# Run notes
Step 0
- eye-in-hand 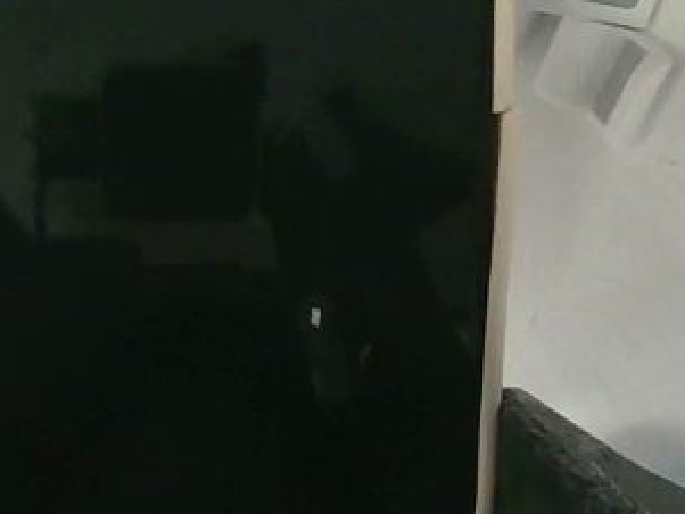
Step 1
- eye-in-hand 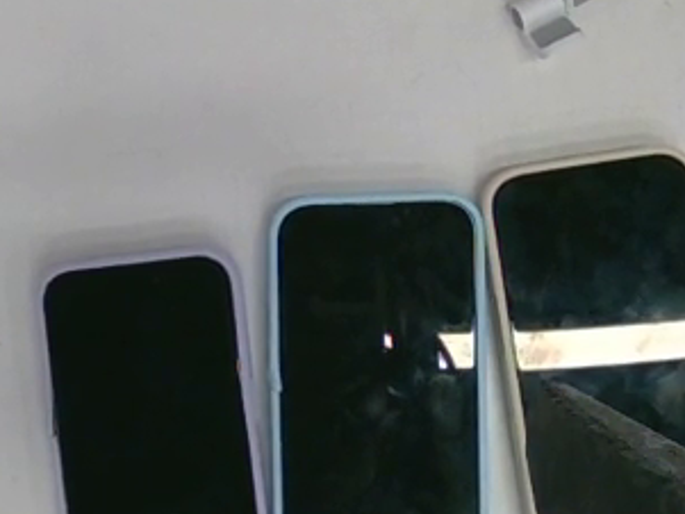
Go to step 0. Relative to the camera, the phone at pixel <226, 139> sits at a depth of 11.4 cm.
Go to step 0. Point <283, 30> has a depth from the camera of 11.3 cm.
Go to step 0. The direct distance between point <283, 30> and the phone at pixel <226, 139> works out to 1.4 cm.
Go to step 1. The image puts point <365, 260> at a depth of 35.7 cm.
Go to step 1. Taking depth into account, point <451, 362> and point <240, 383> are 7.6 cm apart.
